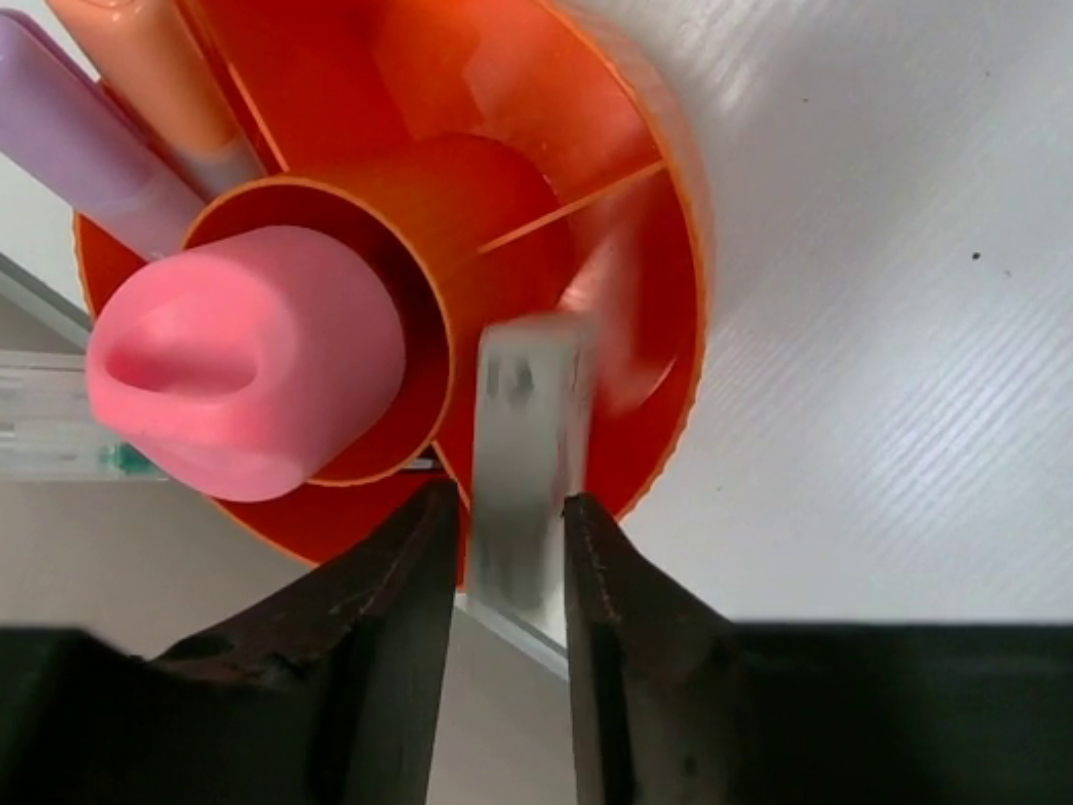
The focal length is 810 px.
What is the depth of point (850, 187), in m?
0.23
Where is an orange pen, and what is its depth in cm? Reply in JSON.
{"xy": [140, 29], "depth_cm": 14.0}
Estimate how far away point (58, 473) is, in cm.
18.7
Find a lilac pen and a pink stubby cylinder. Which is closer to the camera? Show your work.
Lilac pen: at (27, 101), depth ≈ 14.1 cm
Pink stubby cylinder: at (243, 378), depth ≈ 11.8 cm
Comparison: 11.8 < 14.1
Closer to the camera: pink stubby cylinder
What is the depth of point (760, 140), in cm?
23.0
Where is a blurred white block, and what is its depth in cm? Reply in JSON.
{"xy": [530, 432], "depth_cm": 14.4}
